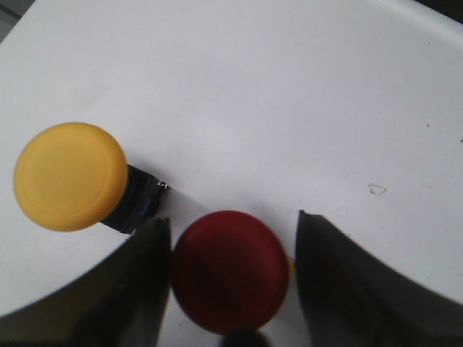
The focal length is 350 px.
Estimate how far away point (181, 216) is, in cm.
19.3
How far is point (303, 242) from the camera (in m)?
0.12
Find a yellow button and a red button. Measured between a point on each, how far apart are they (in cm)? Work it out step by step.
Yellow button: pixel (71, 171), depth ≈ 12.2 cm
Red button: pixel (230, 271), depth ≈ 11.4 cm
Difference across the image ≈ 6.3 cm
Depth difference = 12.2 - 11.4 = 0.8 cm
Total distance = √(difference across the image² + depth difference²) = √(6.3² + 0.8²) = 6.4 cm
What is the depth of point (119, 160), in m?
0.12
